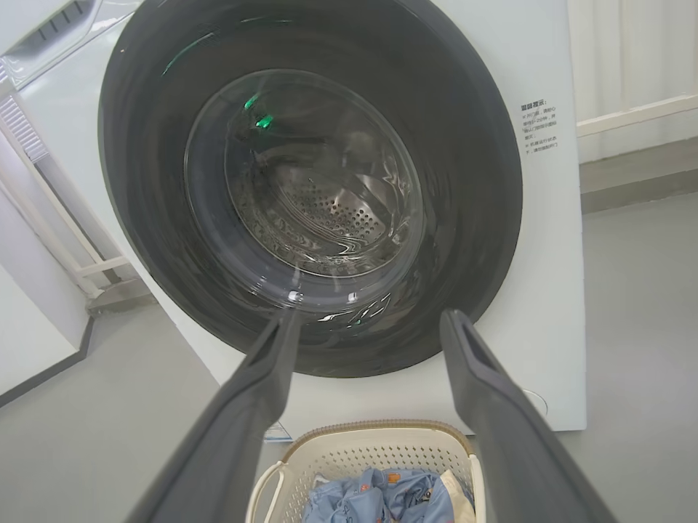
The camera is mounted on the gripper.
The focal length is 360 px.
In the actual world, the door at x=475, y=181 is how far from the surface at x=185, y=367? Answer: Somewhere around 102.8 centimeters.
Could you estimate how much farther the surface at x=107, y=482 is from the camera than the surface at x=499, y=345? Answer: 33.8 centimeters more distance.
I'm wondering how far the surface at x=195, y=279 is from the surface at x=499, y=345. Answer: About 40.0 centimeters, straight-line.
If you measured from the camera, how much farther would the surface at x=576, y=213 be than the surface at x=540, y=25? Answer: That's about 6.6 centimeters.
What is the depth value of the door at x=475, y=181? Answer: It's 31.7 centimeters away.
